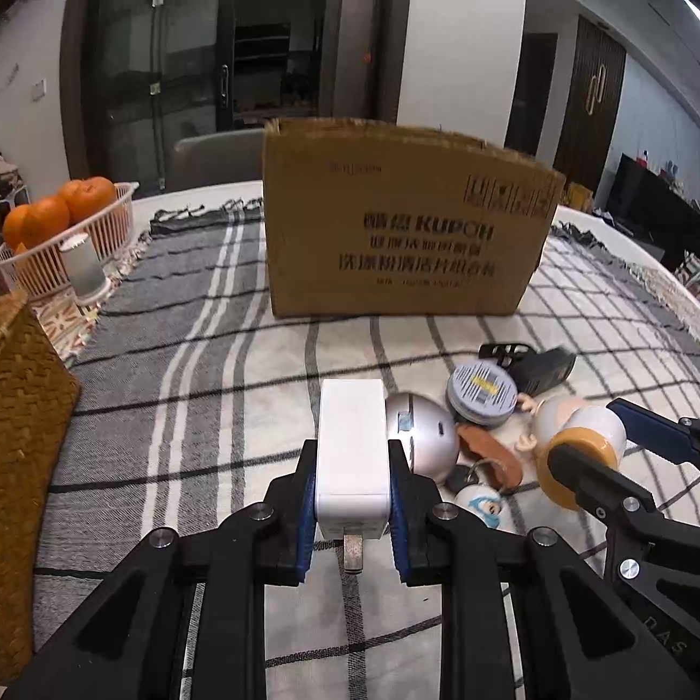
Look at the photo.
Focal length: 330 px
How wide is the white rectangular plug-in charger where the fingers would close on it? No need to be exact. Reply in plain English. -> Best guess: 0.02 m.
